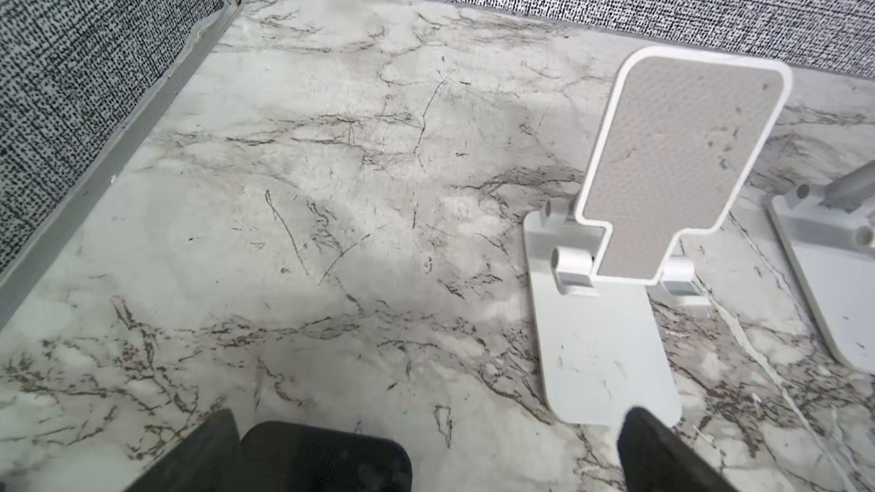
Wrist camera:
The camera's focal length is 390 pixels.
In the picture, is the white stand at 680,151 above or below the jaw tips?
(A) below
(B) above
B

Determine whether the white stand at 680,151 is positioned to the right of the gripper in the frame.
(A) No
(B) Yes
B

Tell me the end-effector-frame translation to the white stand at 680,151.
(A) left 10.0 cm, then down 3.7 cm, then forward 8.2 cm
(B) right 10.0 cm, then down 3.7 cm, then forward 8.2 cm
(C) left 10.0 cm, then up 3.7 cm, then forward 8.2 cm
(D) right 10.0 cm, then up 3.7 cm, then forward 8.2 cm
D

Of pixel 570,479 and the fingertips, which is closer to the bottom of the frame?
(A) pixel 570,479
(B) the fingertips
A

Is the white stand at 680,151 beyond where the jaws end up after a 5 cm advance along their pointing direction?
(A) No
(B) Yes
B

